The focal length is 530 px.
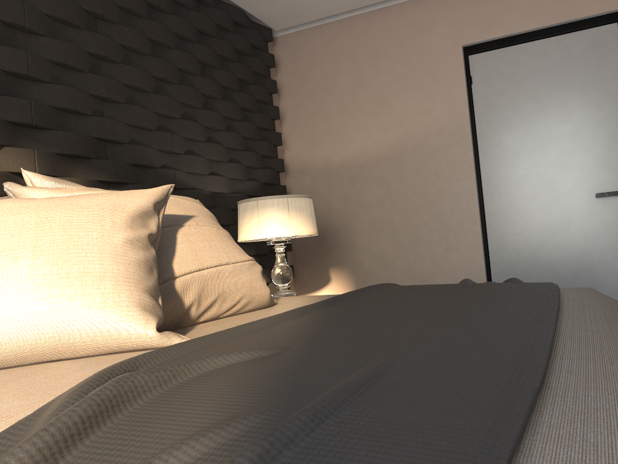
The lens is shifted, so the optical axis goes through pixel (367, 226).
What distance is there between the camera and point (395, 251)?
3833 mm

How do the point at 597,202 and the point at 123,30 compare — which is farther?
the point at 597,202

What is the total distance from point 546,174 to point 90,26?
108 inches

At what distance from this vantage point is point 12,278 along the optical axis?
39.2 inches

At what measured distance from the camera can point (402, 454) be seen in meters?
0.47

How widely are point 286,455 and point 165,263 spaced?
967 mm

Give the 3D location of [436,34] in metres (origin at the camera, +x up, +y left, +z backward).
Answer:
(1.35, -0.48, -3.71)

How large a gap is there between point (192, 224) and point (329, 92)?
8.96 ft

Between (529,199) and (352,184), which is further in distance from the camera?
(352,184)

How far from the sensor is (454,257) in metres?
3.67

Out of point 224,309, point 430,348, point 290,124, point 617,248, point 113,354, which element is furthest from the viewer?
point 290,124

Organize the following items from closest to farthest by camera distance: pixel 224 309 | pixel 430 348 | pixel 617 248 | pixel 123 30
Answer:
pixel 430 348 < pixel 224 309 < pixel 123 30 < pixel 617 248

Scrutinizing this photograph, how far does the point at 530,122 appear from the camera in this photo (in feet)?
11.6

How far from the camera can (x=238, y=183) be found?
11.4ft

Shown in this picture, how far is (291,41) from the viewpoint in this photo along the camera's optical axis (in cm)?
415

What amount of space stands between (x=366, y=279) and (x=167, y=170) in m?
1.67

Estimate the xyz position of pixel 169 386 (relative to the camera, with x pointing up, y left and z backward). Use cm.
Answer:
(-21, 26, -70)

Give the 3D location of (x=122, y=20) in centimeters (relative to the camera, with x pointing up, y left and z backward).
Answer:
(104, 123, -268)

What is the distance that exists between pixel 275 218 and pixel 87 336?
1.87m

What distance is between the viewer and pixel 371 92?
3.90 meters

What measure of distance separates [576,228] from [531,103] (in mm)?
869

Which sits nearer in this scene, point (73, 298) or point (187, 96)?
point (73, 298)

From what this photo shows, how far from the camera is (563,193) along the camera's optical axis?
3.45 m
